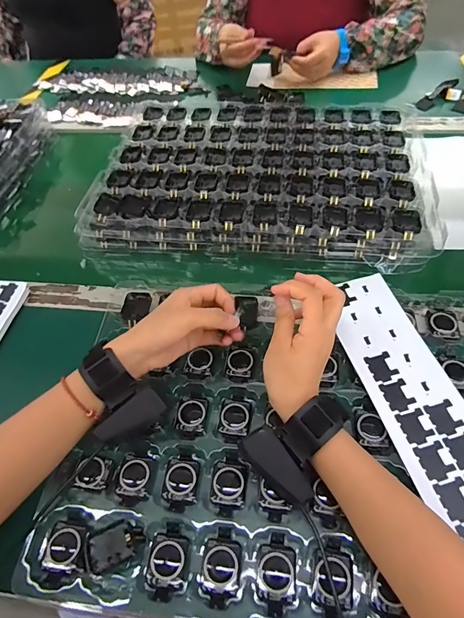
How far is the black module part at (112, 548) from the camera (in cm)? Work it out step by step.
Edge pixels: (87, 541), (145, 541)
Real size: about 5.1 cm
Size in pixels = 145 - 87 = 58 px
Focal length: about 380 px
Distance from the camera = focal length * real size / size in pixels = 380 * 5.1 / 58 = 33.4 cm
